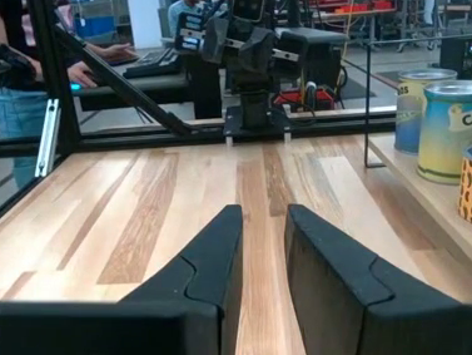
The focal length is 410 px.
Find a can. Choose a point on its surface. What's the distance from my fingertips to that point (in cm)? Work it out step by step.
Where the fingertips would meet: at (266, 225), depth ≈ 10.9 cm
Can: at (456, 122), depth ≈ 41.2 cm
Ahead = object depth − fingertip depth = 41.2 − 10.9 = 30.3 cm
Right of the fingertips ≈ 22.4 cm
Down from the fingertips ≈ -5.3 cm
Distance = √(ahead² + right² + down²) = √(30.3² + 22.4² + (-5.3)²) = 38.1 cm
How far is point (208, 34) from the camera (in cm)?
55.7
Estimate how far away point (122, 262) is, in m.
0.430
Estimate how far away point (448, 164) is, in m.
0.429
